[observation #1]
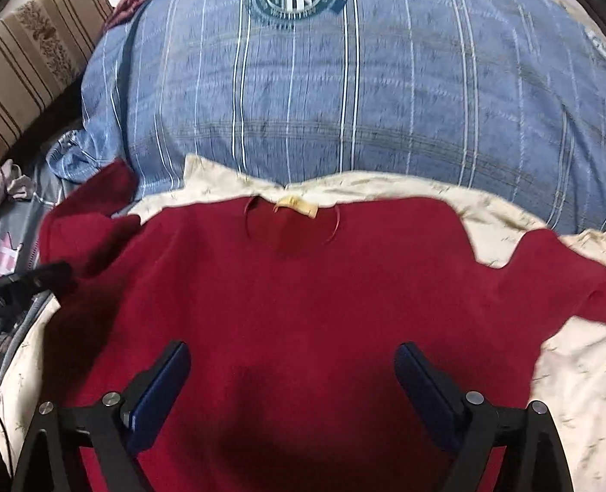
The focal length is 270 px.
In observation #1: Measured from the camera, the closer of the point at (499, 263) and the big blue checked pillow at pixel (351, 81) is the point at (499, 263).
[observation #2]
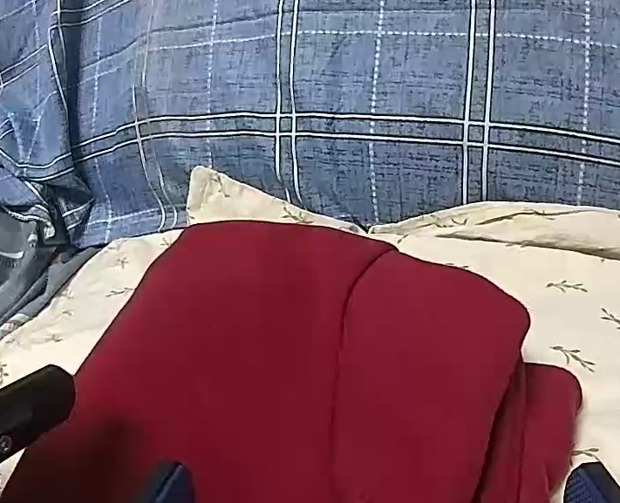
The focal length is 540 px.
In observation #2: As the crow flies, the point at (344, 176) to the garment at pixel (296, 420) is 27 centimetres.
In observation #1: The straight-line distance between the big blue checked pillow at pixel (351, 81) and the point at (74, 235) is 37 centimetres.
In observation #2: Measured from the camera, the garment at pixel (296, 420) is 17 centimetres away.
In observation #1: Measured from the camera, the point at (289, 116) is 32 centimetres away.
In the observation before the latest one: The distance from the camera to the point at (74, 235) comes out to 20 centimetres.
